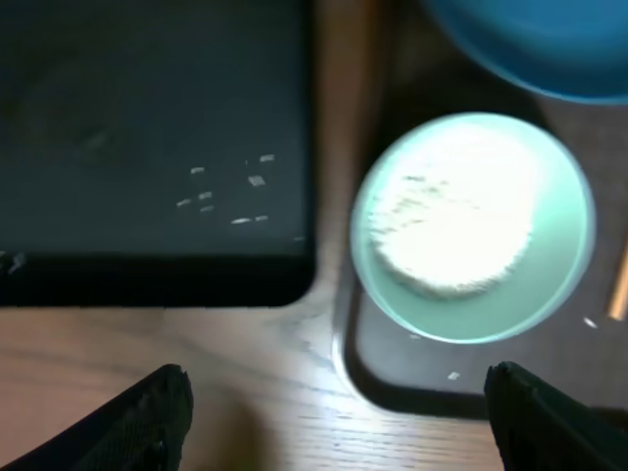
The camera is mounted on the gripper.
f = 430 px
Check which of point (506, 69) and point (558, 128) is farther from the camera. Reply in plain English. Comparing how far point (506, 69) and point (558, 128) are from the camera, the farther is point (558, 128).
nearer the camera? point (559, 207) or point (391, 368)
Reply in plain English. Of point (391, 368) and point (559, 207), the one nearer the lens is point (559, 207).
Tell me how far it is between point (391, 368) and point (267, 339). Reply in plain English. The straight-line distance between point (391, 368) and point (267, 339) is 3 inches.
Does point (169, 221) lie beyond 14 inches of the camera? no
please estimate depth for point (586, 381)
Reply in plain English. The distance from the camera to point (586, 381) comes out to 11 inches.
Give the depth of point (267, 339) relative to the camera. Reply in plain English. From the lens, point (267, 339) is about 11 inches away.
Please give distance of point (506, 69) from point (558, 128). Reply in plain English. The distance from point (506, 69) to point (558, 128) is 3 inches.
